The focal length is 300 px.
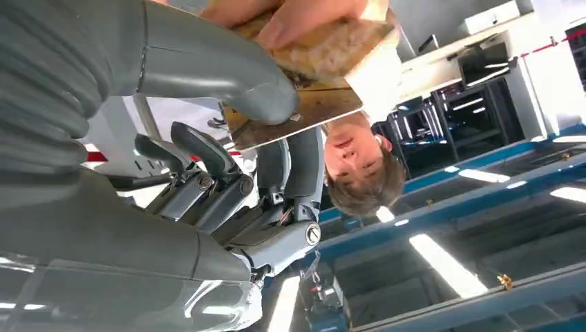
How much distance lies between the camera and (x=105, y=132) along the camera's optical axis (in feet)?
4.095

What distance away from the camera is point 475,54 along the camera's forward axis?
2567 mm

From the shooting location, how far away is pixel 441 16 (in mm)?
2448

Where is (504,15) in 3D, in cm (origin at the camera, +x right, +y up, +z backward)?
(158.3, 114.8, -222.4)

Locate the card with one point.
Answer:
(305, 111)

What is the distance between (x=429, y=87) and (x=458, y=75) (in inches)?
10.88

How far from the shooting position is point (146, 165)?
131.6 cm

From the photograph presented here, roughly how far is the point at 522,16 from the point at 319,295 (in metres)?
2.531

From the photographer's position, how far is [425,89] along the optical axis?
8.776ft

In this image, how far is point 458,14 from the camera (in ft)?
7.935

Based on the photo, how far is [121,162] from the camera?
4.069ft

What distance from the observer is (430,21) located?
2.471m

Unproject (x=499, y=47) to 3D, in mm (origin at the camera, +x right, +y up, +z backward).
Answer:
(1733, 1019, -2493)
